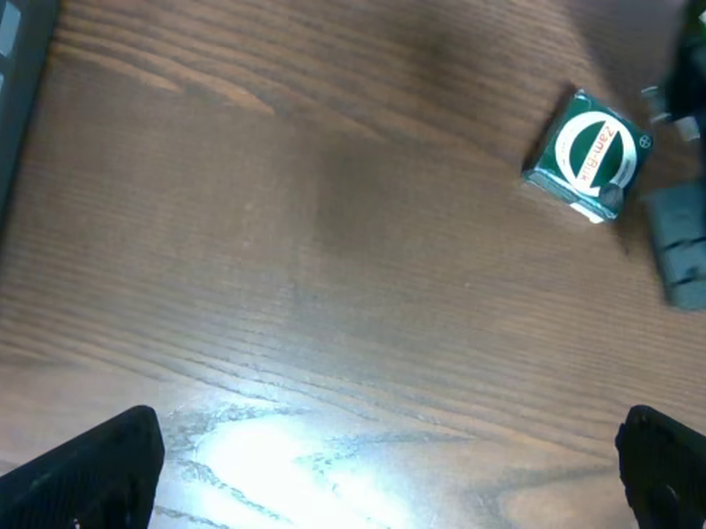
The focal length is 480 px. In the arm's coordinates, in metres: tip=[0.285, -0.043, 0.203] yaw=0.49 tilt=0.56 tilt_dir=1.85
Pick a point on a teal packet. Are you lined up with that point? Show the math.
Teal packet: at (586, 163)
Spot straight below the gripper: (340, 347)
Gap right in the picture ~ 0.155 m
Gap up in the picture ~ 0.120 m
Picture right, in the arm's axes = (cos(yaw), sin(yaw)) = (cos(0.49), sin(0.49)) = (0.882, 0.471)
Picture up, in the arm's axes = (-sin(yaw), cos(yaw)) = (-0.471, 0.882)
Move = gap right * picture right + gap up * picture up = 0.155 * (0.882, 0.471) + 0.120 * (-0.471, 0.882) = (0.080, 0.179) m
New position = tip + move = (0.285, -0.043) + (0.080, 0.179) = (0.365, 0.136) m
Length of the move = sqrt(0.080**2 + 0.179**2) = 0.196 m
Lined up (within 0.02 m)? 0.196 >= 0.02, so no
